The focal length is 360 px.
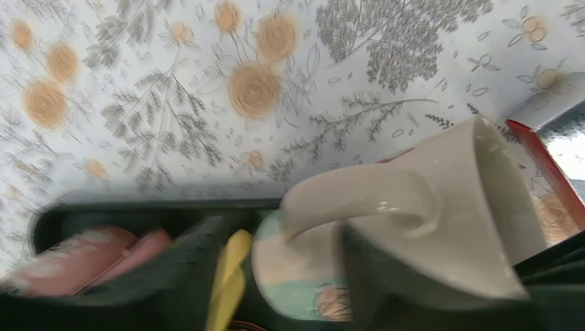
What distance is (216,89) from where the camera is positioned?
273 millimetres

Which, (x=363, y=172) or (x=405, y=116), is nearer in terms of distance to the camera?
(x=363, y=172)

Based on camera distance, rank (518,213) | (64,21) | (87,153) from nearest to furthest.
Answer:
1. (518,213)
2. (64,21)
3. (87,153)

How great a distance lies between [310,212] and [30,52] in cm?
29.3

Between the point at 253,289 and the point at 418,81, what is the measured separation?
0.700 ft

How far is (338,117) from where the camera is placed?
26.4 cm

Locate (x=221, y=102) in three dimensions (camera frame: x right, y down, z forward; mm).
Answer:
(-55, -47, 275)

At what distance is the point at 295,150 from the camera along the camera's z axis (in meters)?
0.275

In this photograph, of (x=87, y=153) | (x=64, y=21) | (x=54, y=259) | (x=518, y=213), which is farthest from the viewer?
(x=87, y=153)

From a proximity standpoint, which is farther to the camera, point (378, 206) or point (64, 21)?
point (64, 21)

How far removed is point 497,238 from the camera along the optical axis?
12.3 centimetres

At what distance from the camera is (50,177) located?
31.2 centimetres

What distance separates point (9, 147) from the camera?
311 mm

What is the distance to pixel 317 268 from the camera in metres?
0.179

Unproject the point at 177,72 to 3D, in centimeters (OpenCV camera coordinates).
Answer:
(-8.8, -7.1, 27.4)

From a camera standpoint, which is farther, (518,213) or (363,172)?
(518,213)

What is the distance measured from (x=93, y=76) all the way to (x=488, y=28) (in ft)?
0.955

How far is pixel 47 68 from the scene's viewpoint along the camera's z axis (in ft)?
0.946

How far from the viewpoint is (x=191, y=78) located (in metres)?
0.274

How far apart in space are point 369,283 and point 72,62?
0.987ft

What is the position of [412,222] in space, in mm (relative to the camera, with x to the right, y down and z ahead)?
(46, 22, 138)

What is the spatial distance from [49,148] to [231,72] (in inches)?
7.05

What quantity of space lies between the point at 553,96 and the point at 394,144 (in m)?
0.098
